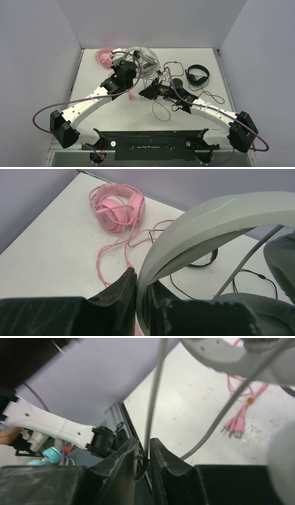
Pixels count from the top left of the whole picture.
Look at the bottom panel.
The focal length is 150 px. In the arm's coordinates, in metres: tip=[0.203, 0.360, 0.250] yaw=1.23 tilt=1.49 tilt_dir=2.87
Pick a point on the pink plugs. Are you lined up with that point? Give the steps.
Pink plugs: pixel (236, 424)
Where the gripper would land if lowered vertically: (220, 482)
Gap right in the image: about 0.065 m
Gap up in the image: about 0.111 m
Image right, in the arm's axes = (cos(yaw), sin(yaw)) = (cos(1.23), sin(1.23)) = (0.334, 0.942)
Image up, in the arm's axes = (-sin(yaw), cos(yaw)) = (-0.942, 0.334)
Move = gap right * image right + gap up * image up = 0.065 * (0.334, 0.942) + 0.111 * (-0.942, 0.334) = (-0.083, 0.098) m
Target = tip + move = (0.203, 0.360) + (-0.083, 0.098) = (0.120, 0.458) m
Distance to move = sqrt((-0.083)^2 + 0.098^2) = 0.128 m
Lined up (within 0.02 m)? 0.128 >= 0.02, so no
